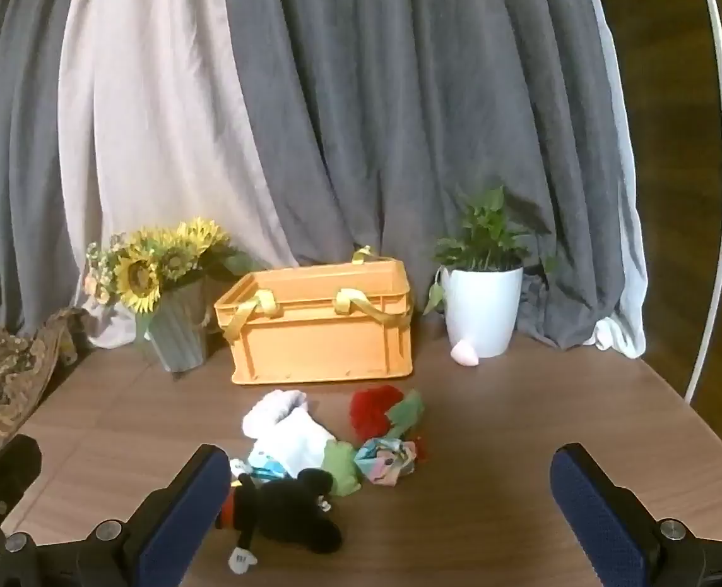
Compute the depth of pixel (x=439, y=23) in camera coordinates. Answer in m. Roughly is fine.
0.59 metres.
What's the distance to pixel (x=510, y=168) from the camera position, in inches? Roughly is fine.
24 inches.
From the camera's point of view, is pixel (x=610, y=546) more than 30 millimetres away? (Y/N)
Y.
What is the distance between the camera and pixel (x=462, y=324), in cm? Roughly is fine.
62 centimetres.
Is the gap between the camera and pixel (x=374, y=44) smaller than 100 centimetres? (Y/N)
Y.
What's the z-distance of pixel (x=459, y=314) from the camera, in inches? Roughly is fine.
24 inches.
